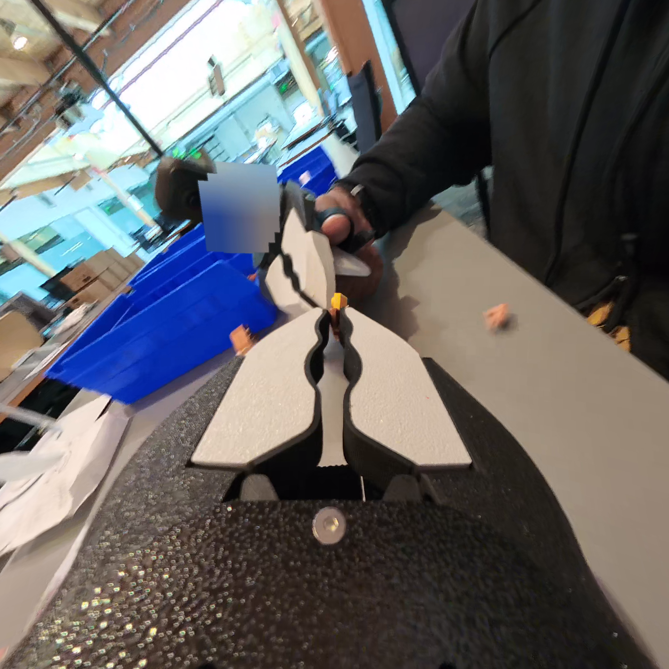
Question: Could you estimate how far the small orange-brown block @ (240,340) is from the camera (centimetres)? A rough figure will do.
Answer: about 30 cm

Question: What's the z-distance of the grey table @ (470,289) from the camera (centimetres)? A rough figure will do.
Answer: about 23 cm

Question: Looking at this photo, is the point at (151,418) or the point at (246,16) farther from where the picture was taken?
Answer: the point at (246,16)

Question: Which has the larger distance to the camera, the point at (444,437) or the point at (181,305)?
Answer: the point at (181,305)

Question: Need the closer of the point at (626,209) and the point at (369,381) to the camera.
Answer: the point at (369,381)

